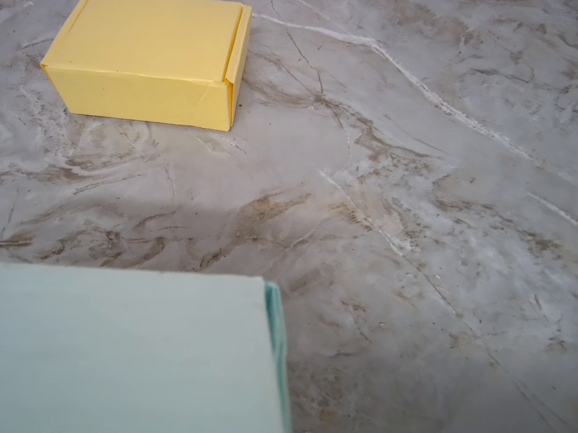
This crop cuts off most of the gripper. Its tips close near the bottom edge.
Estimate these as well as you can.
Query: Quick one: in the hand's frame, is the yellow box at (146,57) up or down from the tool line, and how far?
Result: up: 11 centimeters
Query: How far do I shift left or right to line up with the yellow box?
Result: left: 8 centimeters
Query: How far away along the pointing direction is the yellow box from the gripper fingertips?
Result: about 21 centimeters
